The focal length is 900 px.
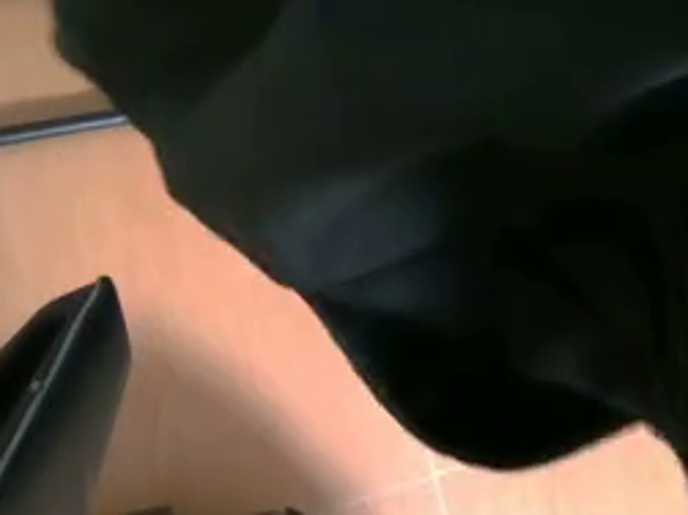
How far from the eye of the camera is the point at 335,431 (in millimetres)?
1085

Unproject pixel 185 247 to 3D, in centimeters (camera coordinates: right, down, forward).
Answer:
(-18.4, -1.0, 106.2)

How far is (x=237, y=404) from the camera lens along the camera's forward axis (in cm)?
105.4

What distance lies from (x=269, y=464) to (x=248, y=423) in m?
0.056

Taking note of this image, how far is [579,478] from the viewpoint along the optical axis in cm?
117.5

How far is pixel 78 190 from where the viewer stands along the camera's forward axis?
103.4 cm

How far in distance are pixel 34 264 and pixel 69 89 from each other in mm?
202

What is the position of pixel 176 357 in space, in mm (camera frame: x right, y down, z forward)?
(-192, 116, 1040)

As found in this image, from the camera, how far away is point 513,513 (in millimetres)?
1141

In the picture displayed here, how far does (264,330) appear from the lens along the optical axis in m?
1.077

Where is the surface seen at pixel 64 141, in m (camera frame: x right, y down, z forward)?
(-0.312, -0.129, 1.038)

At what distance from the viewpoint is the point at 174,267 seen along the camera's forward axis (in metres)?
1.054

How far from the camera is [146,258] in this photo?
1.047 m

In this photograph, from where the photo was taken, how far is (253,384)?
106.2 centimetres

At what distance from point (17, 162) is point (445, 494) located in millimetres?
638
